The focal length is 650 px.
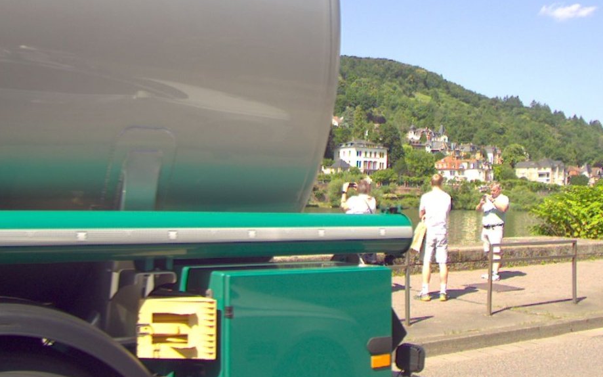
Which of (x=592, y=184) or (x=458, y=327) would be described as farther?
(x=592, y=184)

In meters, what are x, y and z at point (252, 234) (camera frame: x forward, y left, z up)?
(2.32, 0.18, -0.16)

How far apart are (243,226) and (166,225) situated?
278mm

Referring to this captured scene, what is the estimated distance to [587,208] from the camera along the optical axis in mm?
22367

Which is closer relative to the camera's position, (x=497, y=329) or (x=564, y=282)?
(x=497, y=329)

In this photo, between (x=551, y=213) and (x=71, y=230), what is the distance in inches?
852

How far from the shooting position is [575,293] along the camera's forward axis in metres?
9.96

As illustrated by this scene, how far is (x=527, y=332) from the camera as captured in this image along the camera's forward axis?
311 inches

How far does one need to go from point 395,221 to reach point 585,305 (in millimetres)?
7264

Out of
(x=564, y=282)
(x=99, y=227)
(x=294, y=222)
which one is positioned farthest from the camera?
(x=564, y=282)

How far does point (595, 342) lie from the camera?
24.6 feet

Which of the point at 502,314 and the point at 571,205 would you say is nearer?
the point at 502,314

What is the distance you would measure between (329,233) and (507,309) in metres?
6.77

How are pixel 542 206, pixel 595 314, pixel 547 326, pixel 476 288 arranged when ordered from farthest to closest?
pixel 542 206, pixel 476 288, pixel 595 314, pixel 547 326

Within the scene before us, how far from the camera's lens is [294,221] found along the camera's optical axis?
247cm

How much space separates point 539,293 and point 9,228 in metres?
9.40

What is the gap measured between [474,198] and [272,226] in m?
10.3

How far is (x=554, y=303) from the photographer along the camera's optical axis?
9.24 meters

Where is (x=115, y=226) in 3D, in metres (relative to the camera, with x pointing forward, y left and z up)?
(2.03, 0.60, -0.12)

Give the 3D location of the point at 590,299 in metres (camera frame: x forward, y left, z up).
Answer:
(9.59, -4.04, -1.52)

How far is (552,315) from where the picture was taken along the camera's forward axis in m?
8.47

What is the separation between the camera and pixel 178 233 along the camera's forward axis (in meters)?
2.16

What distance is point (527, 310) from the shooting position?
8.58 m
